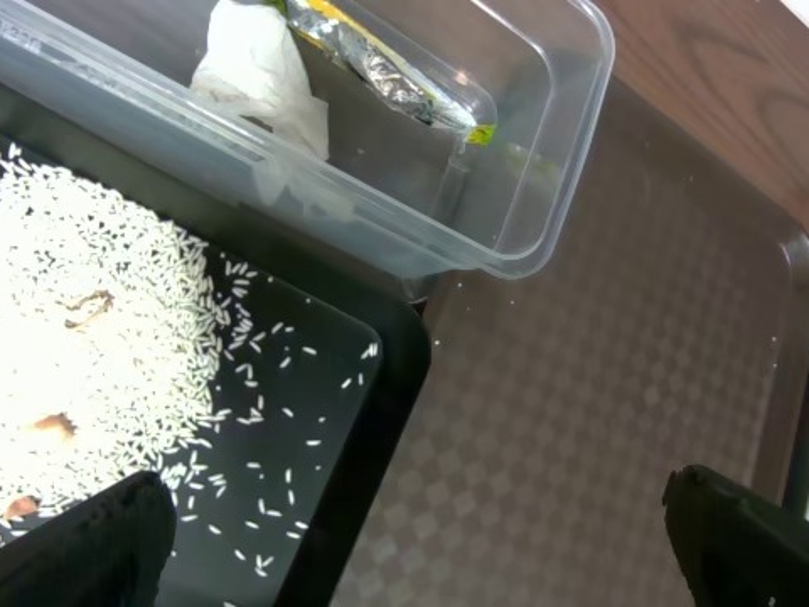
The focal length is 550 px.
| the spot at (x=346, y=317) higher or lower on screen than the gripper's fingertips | higher |
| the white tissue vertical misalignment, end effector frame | up: 6 centimeters |
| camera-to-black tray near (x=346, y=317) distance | 28 centimeters |
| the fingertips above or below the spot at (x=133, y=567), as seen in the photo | above |
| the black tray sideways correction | left: 4 centimeters |
